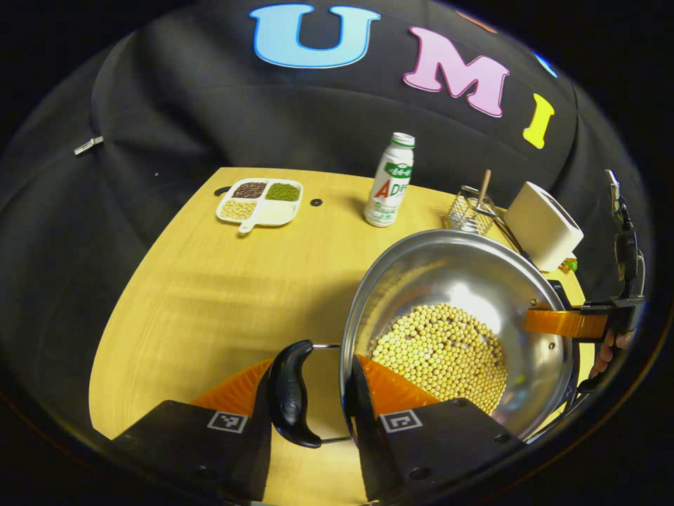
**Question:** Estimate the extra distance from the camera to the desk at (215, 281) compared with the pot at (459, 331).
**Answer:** ~66 millimeters

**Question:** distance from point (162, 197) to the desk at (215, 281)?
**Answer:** ~539 millimeters

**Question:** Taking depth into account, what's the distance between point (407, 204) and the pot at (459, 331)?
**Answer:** ~374 millimeters

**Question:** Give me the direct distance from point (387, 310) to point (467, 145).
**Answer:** ~709 millimeters

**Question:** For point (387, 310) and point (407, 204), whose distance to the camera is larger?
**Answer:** point (407, 204)

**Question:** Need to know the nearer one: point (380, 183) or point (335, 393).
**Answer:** point (335, 393)

